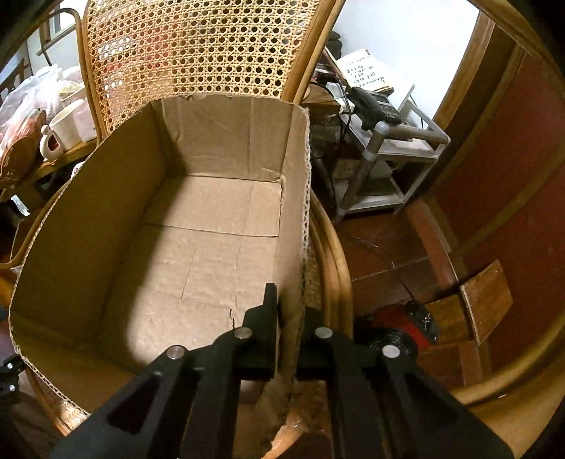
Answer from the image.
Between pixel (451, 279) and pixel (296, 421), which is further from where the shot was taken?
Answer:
Pixel (451, 279)
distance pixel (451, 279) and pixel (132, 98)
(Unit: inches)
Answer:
About 46.0 in
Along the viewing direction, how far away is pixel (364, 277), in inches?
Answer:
About 27.4 in
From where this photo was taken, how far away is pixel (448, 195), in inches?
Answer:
About 29.0 in
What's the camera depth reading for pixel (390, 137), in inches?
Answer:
About 20.5 in
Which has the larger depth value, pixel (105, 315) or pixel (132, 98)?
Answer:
Pixel (132, 98)
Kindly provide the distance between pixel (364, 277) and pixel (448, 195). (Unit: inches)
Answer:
About 21.9 in
